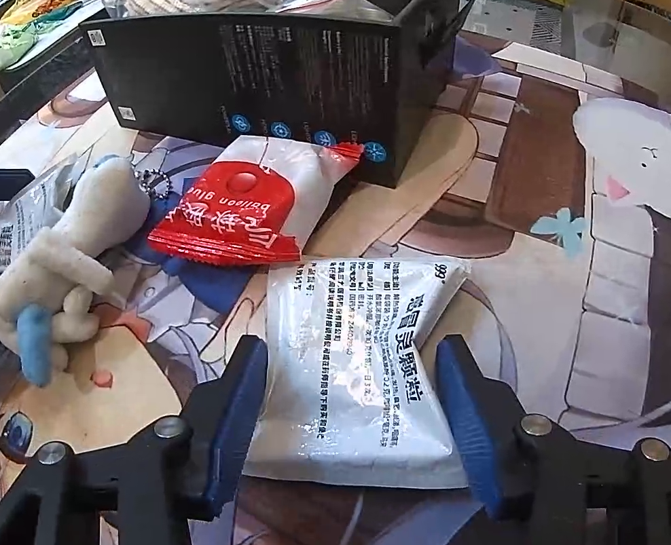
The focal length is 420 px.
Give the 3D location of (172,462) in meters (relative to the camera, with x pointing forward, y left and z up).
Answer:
(0.070, 0.031, -0.037)

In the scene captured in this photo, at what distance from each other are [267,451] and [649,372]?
13.2 centimetres

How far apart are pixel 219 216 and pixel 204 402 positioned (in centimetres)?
7.0

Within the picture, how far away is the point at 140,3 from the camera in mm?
145

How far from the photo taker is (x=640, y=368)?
117 mm

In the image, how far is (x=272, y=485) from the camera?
0.11 m

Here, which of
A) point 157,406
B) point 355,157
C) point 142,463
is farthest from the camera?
point 355,157

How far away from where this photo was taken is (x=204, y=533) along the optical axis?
10.2cm

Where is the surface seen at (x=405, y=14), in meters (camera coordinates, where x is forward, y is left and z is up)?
(0.118, -0.022, 0.085)

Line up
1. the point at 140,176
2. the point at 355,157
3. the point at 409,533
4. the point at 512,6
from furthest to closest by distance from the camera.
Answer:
the point at 512,6, the point at 140,176, the point at 355,157, the point at 409,533

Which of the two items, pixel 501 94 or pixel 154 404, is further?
pixel 501 94

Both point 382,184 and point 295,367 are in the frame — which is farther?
point 382,184

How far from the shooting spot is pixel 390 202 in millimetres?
169

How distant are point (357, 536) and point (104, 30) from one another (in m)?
0.23

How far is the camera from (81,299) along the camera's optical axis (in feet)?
0.44

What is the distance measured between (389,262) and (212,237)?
61mm

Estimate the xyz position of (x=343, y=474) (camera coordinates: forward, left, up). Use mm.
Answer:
(104, -2, -55)

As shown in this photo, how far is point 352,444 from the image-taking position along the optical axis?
103 millimetres

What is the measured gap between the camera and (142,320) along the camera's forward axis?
14.6 cm

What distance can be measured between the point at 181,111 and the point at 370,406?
0.539 ft

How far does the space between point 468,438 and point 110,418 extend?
115 mm

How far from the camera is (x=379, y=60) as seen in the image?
4.93 inches

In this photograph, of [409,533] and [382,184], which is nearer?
[409,533]
